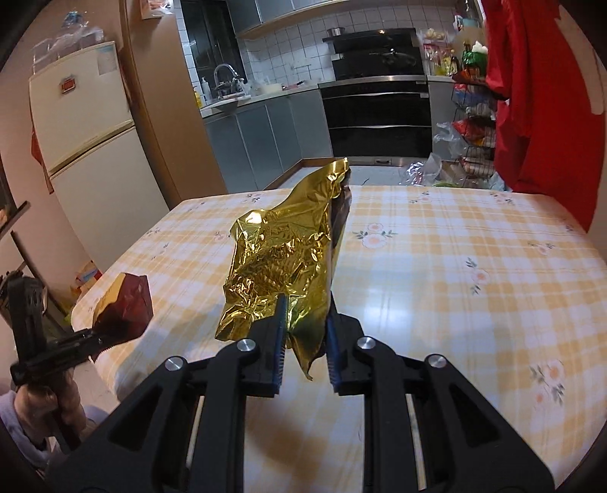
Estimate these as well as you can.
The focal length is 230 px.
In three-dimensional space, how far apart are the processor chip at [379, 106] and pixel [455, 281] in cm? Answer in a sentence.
I don't see a processor chip.
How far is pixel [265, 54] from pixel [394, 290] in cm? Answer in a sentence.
They're about 293.8cm apart.
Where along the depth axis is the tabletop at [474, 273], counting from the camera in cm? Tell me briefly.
25.6cm or so.
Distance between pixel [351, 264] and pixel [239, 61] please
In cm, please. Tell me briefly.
Looks like 288.2cm.
